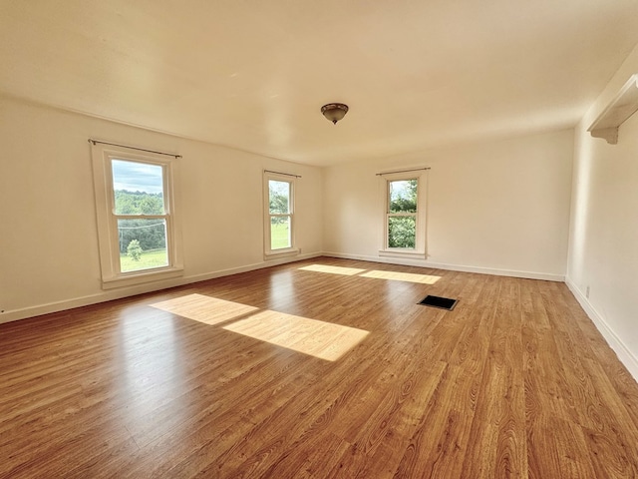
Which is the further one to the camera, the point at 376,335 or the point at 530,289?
the point at 530,289

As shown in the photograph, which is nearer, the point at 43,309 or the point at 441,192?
the point at 43,309

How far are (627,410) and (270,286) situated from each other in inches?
148

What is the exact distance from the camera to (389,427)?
146 cm

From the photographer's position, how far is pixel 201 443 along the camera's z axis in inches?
53.3

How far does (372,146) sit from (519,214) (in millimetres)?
2779

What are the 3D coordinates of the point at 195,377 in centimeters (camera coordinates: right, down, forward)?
(-86, 97, 193)

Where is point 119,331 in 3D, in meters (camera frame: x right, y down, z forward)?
(-1.96, 0.91, 2.71)

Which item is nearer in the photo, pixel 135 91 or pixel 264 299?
pixel 135 91

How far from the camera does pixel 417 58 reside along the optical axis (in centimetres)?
223

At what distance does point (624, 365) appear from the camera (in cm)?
201

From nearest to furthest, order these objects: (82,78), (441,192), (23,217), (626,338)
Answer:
1. (626,338)
2. (82,78)
3. (23,217)
4. (441,192)

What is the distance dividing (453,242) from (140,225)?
5.39 m

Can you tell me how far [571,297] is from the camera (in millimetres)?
3600

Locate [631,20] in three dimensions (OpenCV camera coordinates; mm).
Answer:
(2038, -1427, 1800)

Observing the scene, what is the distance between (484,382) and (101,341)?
10.3 ft

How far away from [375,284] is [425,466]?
3.23m

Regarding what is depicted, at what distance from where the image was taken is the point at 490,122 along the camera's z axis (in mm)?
3850

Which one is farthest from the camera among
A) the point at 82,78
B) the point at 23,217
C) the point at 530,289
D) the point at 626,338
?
the point at 530,289

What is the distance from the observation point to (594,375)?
1.90m

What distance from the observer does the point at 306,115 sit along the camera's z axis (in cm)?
346

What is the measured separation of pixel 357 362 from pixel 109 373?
5.94 feet

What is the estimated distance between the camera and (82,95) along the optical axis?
2855mm
